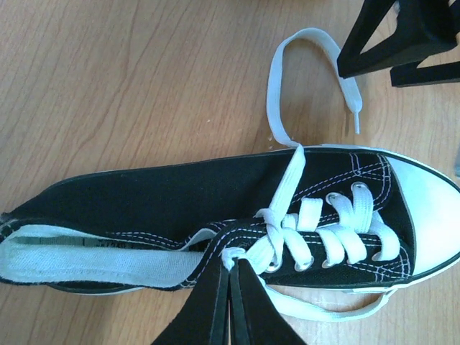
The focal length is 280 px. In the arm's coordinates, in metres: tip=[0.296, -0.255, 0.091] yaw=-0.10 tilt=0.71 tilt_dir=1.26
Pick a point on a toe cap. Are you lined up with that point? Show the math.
Toe cap: pixel (432, 199)
Spot straight below the gripper: (229, 275)
Gap right in the image ≈ 0.126 m
Gap up in the image ≈ 0.035 m
Image right, in the arm's axes = (cos(yaw), sin(yaw)) = (cos(-0.10), sin(-0.10)) = (0.995, -0.100)
Image up, in the arm's axes = (-sin(yaw), cos(yaw)) = (0.100, 0.995)
Move = gap right × image right + gap up × image up = 0.126 × (0.995, -0.100) + 0.035 × (0.100, 0.995) = (0.129, 0.022) m
New position = tip + move = (0.296, -0.255) + (0.129, 0.022) = (0.425, -0.233) m
Distance to move = √(0.129² + 0.022²) = 0.131 m
Lined up (within 0.02 m)? 0.131 ≥ 0.02, so no
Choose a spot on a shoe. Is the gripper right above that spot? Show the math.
Shoe: pixel (334, 217)
Spot straight below the gripper: (229, 275)
Gap right in the image ≈ 0.060 m
Gap up in the image ≈ 0.023 m
Image right, in the arm's axes = (cos(yaw), sin(yaw)) = (cos(-0.10), sin(-0.10)) = (0.995, -0.100)
Image up, in the arm's axes = (-sin(yaw), cos(yaw)) = (0.100, 0.995)
Move = gap right × image right + gap up × image up = 0.060 × (0.995, -0.100) + 0.023 × (0.100, 0.995) = (0.062, 0.017) m
New position = tip + move = (0.296, -0.255) + (0.062, 0.017) = (0.358, -0.238) m
Distance to move = √(0.062² + 0.017²) = 0.064 m
Lined up (within 0.02 m)? 0.064 ≥ 0.02, so no
